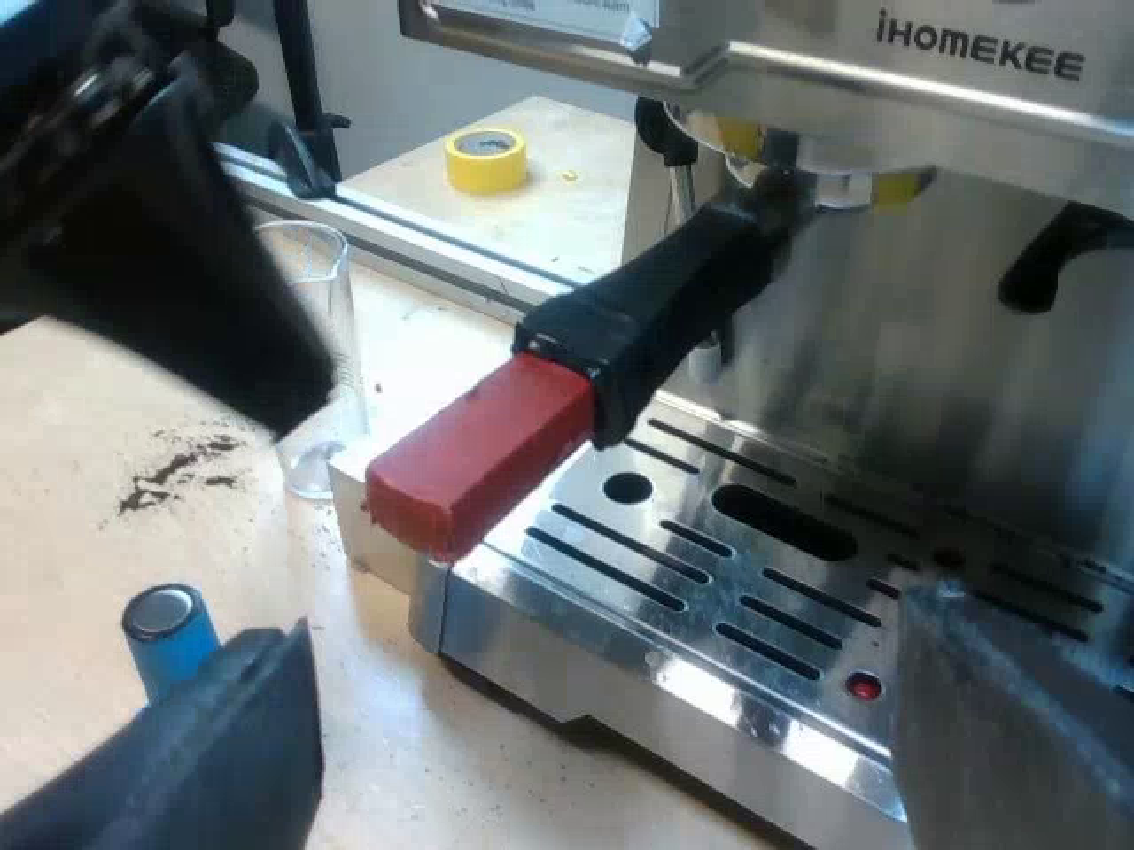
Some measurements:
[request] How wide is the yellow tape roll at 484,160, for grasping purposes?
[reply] 0.055 m
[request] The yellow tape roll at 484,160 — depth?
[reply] 0.721 m
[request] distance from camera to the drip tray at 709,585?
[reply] 0.363 m
